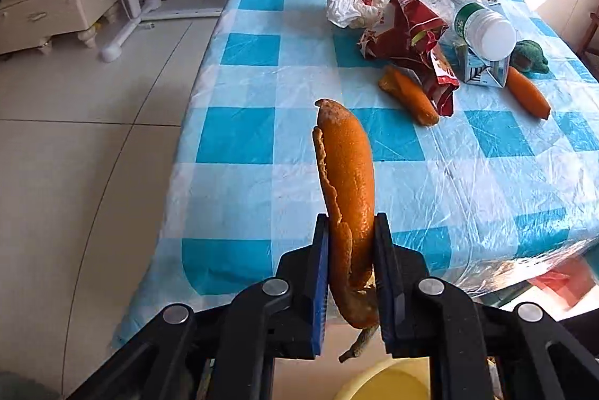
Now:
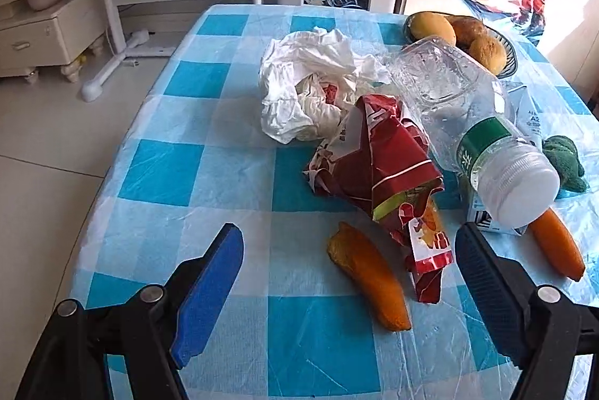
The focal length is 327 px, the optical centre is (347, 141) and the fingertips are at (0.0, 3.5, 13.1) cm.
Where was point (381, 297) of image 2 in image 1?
[418, 101]
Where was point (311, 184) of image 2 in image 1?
[362, 52]
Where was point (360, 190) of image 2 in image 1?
[397, 52]
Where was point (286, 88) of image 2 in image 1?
out of view
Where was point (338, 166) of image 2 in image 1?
[380, 39]
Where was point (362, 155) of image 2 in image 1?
[395, 30]
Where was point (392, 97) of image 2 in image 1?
out of view
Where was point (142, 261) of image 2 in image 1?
[249, 97]
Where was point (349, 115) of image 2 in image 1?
[385, 9]
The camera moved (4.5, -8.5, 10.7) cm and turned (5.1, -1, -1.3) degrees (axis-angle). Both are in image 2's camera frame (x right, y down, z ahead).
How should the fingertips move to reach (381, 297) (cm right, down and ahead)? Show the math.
In image 1: (418, 101)
Lens distortion: too large to triangulate
Depth: about 14.8 cm
Right of the camera: about 1.7 cm
Down from the camera: about 7.7 cm
From the fingertips = (right, down, depth) - fingertips = (1.7, 7.7, 14.8) - (0.0, 3.5, 13.1) = (1.7, 4.2, 1.7) cm
Would closing now pinch that exact spot? no
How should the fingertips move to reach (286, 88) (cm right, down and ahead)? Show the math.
In image 1: out of view, so can't triangulate
Depth: about 20.7 cm
Right of the camera = (x - centre x) * depth / focal length = (286 - 347) * 20.7 / 327 = -3.9 cm
Down from the camera = (y - centre y) * depth / focal length = (88 - 141) * 20.7 / 327 = -3.4 cm
From the fingertips = (right, down, depth) - fingertips = (-3.9, -3.4, 20.7) - (0.0, 3.5, 13.1) = (-3.9, -6.9, 7.6) cm
Would closing now pinch that exact spot? no
